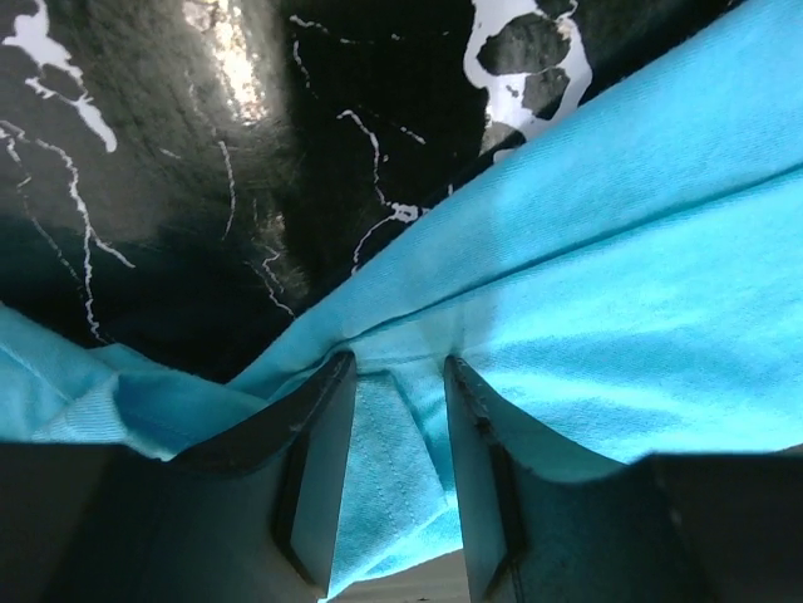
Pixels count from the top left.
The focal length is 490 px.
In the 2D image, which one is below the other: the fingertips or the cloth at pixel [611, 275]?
the fingertips
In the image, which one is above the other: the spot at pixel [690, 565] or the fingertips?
the fingertips
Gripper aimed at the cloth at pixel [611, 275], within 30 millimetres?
no
